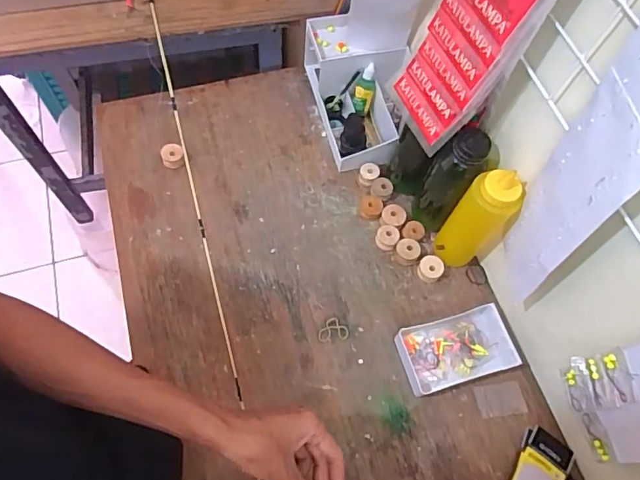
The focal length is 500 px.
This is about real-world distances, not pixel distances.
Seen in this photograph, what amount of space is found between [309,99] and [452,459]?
1.897ft

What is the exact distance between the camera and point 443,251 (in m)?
0.710

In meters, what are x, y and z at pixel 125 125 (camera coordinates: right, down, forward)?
(-0.311, -0.184, 0.778)

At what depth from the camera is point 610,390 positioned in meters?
0.501

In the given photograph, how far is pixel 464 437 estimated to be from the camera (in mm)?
631

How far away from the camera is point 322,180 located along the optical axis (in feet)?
2.511

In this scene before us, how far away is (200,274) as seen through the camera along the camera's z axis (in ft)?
2.279

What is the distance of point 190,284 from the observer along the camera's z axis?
692mm

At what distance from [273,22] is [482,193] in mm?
466

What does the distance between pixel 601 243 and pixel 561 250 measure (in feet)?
0.125

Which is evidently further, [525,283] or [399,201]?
[399,201]

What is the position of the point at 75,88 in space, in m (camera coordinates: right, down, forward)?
(-0.651, -0.403, 1.284)

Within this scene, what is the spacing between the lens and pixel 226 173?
0.765 m

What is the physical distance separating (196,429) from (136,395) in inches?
2.30

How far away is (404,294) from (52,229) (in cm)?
111.8

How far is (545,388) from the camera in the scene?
646 mm

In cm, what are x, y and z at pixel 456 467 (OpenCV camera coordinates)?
(16.3, 27.3, 61.3)

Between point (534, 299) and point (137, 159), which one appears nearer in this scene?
point (534, 299)

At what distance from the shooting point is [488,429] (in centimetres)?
63.7

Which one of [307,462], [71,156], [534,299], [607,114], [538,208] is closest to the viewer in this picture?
[607,114]

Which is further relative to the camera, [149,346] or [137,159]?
[137,159]

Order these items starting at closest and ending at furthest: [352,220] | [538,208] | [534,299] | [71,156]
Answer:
1. [538,208]
2. [534,299]
3. [352,220]
4. [71,156]

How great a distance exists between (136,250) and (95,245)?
32.11 inches
